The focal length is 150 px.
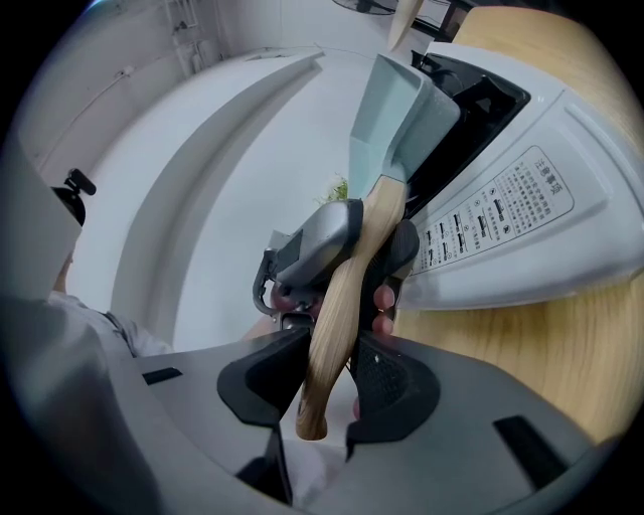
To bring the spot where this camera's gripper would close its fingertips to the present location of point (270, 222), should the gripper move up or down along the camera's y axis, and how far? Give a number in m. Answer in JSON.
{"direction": "up", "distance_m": 0.157}

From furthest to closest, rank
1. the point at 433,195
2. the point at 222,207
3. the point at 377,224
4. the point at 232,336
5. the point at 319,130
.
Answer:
the point at 319,130, the point at 222,207, the point at 232,336, the point at 433,195, the point at 377,224

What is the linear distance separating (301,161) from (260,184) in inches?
7.46

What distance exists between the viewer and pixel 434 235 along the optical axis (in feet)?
0.341

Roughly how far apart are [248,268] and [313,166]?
17.41 inches

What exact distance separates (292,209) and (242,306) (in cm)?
33.3

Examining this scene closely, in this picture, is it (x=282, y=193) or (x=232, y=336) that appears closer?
(x=232, y=336)

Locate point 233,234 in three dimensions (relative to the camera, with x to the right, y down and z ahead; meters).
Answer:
(-0.289, -0.066, 0.432)

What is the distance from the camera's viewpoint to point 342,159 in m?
0.568

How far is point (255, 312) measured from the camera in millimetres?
385

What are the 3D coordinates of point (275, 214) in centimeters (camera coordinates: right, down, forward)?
(-16.4, -13.3, 46.8)

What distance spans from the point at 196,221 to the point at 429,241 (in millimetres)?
624

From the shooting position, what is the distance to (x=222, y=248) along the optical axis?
1.363 ft

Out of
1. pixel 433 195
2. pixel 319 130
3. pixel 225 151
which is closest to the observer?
pixel 433 195

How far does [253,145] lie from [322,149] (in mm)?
308

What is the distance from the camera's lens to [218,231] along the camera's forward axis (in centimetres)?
42.7

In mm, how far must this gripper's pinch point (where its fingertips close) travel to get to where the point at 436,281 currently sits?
94

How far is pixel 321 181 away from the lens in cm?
52.5

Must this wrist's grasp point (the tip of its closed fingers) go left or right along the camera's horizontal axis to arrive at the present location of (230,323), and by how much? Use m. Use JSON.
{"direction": "left", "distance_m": 0.260}

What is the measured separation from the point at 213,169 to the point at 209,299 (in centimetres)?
50.6

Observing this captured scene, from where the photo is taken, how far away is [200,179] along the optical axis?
18.38 inches

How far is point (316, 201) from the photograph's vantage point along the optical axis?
498mm

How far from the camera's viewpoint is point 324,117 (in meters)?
0.653

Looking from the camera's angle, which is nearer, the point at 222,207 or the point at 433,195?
the point at 433,195

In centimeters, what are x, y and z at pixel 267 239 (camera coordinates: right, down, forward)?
(-17.9, -4.8, 44.2)

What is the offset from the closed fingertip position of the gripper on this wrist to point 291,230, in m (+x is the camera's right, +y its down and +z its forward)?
(-0.101, -0.130, 0.353)

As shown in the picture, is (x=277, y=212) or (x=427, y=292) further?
(x=277, y=212)
